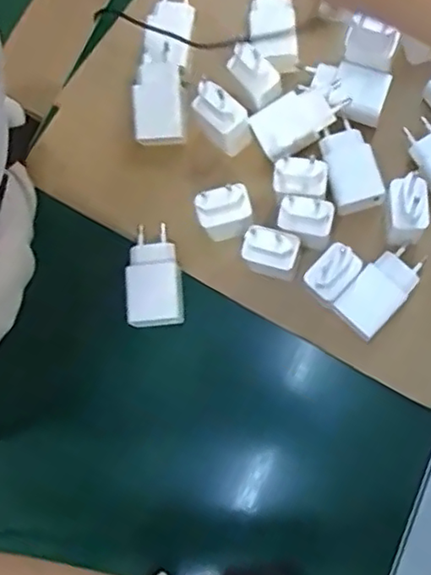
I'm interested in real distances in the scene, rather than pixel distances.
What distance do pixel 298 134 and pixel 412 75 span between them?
4.82 inches

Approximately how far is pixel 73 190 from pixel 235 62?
0.558ft

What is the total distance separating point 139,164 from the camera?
527 mm

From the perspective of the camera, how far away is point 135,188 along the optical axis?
520 millimetres

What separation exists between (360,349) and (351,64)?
22.9 cm

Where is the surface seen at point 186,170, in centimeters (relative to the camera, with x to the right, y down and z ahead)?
(-2.1, -9.8, 51.5)

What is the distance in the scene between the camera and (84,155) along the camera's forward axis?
1.771ft

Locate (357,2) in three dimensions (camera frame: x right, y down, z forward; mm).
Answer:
(63, -126, 260)

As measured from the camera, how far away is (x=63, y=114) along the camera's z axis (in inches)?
21.28

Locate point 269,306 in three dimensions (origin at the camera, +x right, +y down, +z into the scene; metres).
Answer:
(0.045, 0.014, 0.484)

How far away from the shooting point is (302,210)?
0.425 meters

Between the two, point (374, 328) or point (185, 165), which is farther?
point (185, 165)

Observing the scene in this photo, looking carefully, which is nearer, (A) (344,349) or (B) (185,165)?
(A) (344,349)

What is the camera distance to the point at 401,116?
0.506 meters

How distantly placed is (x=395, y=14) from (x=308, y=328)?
27.5 cm

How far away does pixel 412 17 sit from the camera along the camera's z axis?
23.7cm

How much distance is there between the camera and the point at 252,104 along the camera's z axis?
48.4 cm

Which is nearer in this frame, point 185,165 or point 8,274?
point 8,274

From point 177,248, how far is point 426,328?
0.682 feet

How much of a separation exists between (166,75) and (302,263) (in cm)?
18.7

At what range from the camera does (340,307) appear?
44.7 cm
